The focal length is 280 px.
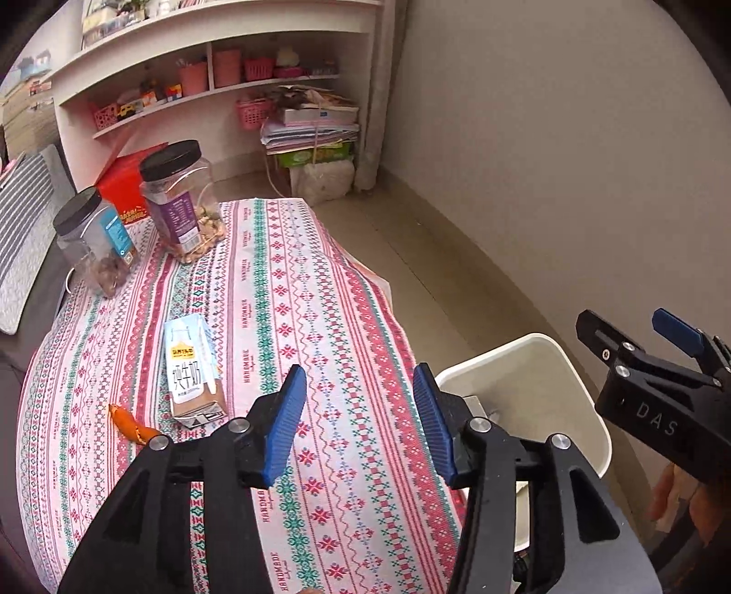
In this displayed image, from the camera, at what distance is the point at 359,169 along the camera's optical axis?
2.990ft

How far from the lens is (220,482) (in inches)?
2.04

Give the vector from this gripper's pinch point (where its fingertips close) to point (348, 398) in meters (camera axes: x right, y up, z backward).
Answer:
(-0.011, -0.058, -0.131)

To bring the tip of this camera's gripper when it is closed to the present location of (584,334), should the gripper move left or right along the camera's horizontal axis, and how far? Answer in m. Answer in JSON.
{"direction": "right", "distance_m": 0.119}

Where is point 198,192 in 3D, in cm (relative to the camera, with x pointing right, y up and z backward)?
(-21.9, 14.9, -31.5)

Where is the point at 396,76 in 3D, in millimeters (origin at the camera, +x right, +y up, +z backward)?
(127, 779, -731)

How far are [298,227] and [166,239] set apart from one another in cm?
21.4

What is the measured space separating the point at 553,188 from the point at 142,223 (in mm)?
836

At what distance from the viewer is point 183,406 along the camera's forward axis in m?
0.20

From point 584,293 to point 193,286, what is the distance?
0.71 meters

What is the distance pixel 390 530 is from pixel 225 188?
1229mm

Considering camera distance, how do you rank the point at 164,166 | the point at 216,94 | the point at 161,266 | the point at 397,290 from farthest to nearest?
the point at 216,94
the point at 397,290
the point at 161,266
the point at 164,166

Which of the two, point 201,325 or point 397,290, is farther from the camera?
point 397,290

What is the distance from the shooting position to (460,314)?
674 mm

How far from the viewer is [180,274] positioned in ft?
1.13

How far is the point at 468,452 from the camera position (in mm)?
68

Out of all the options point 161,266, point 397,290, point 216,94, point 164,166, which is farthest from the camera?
point 216,94

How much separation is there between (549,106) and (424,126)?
432mm

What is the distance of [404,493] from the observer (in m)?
0.20

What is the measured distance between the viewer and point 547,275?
53.9 cm

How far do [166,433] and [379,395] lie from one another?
8.92 inches

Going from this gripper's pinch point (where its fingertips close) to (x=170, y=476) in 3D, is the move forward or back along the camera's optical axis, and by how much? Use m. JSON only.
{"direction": "back", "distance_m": 0.078}

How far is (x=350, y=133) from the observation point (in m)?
0.81

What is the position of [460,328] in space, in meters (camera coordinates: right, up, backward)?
(0.243, -0.062, -0.648)

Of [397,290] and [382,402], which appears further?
[397,290]

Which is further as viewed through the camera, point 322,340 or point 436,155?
point 436,155

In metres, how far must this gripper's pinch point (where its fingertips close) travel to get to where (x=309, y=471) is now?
0.15
